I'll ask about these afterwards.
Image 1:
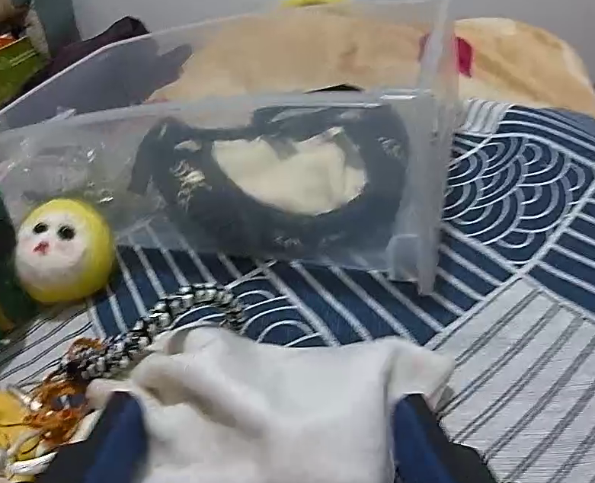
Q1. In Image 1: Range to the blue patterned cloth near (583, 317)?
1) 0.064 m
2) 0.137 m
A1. 2

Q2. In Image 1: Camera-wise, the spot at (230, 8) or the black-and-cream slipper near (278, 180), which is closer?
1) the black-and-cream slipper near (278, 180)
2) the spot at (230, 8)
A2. 1

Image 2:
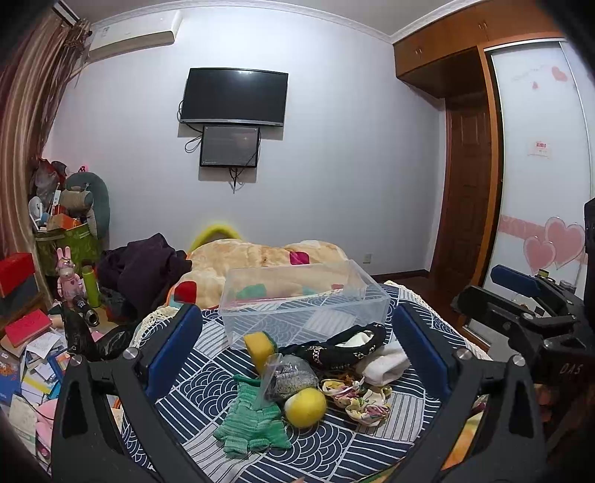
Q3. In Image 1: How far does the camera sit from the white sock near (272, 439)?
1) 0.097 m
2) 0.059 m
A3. 1

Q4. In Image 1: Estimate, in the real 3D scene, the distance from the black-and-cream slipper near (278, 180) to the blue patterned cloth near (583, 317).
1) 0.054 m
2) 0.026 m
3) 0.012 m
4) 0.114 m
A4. 4

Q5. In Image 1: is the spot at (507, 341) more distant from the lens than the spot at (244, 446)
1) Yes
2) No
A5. 1

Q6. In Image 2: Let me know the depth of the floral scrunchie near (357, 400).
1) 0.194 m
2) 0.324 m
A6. 1

